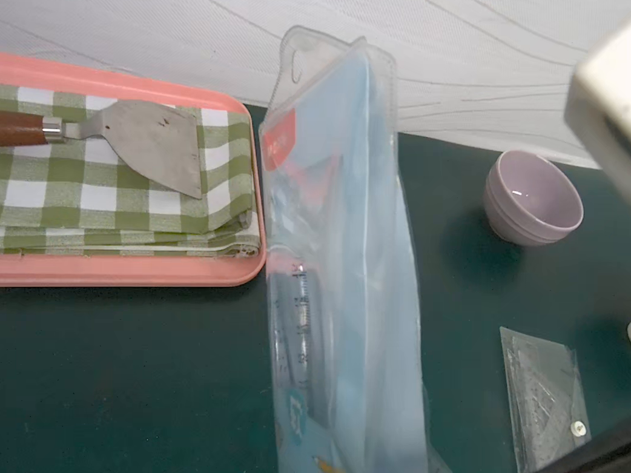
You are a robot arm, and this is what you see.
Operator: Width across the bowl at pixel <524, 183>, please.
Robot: Best guess: 11.6 centimetres.
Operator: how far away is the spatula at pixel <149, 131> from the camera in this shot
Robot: Somewhere near 35.1 centimetres.
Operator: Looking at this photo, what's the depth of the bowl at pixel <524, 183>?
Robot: 49.0 centimetres.
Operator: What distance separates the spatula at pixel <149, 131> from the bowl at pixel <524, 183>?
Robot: It comes to 40.5 centimetres.
